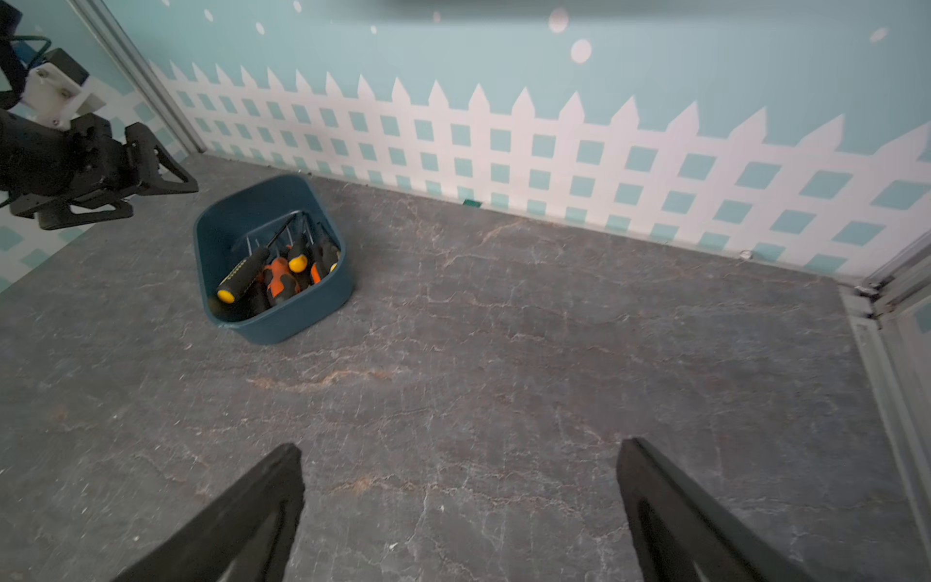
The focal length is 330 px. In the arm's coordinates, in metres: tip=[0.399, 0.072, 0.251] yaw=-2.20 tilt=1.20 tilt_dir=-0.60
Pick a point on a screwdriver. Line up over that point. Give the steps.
Screwdriver: at (231, 289)
Where the gripper would land: (478, 552)
Error right in the image ≈ -0.294 m
Error up in the image ≈ 0.231 m
Image right, in the arm's axes = (cos(yaw), sin(yaw)) = (cos(-2.20), sin(-2.20)) = (-0.589, -0.808)
Image up, in the arm's axes = (-sin(yaw), cos(yaw)) = (0.808, -0.589)
Move = error right * image right + error up * image up = -0.294 * (-0.589, -0.808) + 0.231 * (0.808, -0.589) = (0.360, 0.101) m
New position = tip + move = (0.399, 0.072) + (0.360, 0.101) = (0.759, 0.173) m
Distance to move = sqrt(0.360^2 + 0.101^2) = 0.374 m
Lined up already (within 0.02 m)? 0.374 >= 0.02, so no
